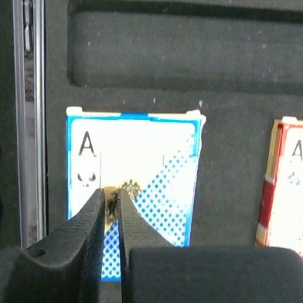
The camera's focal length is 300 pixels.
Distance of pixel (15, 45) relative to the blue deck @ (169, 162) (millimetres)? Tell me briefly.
They're about 91 millimetres apart.

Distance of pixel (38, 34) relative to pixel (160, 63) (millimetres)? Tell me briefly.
They're about 67 millimetres apart.

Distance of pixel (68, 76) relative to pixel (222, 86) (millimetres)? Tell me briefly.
They're about 88 millimetres apart.

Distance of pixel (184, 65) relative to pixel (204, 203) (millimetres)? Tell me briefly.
They're about 77 millimetres apart.

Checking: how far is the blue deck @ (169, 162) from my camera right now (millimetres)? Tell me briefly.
Roughly 152 millimetres.

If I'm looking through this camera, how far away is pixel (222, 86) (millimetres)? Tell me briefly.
About 179 millimetres from the camera.

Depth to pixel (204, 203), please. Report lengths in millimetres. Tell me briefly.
I'd estimate 167 millimetres.

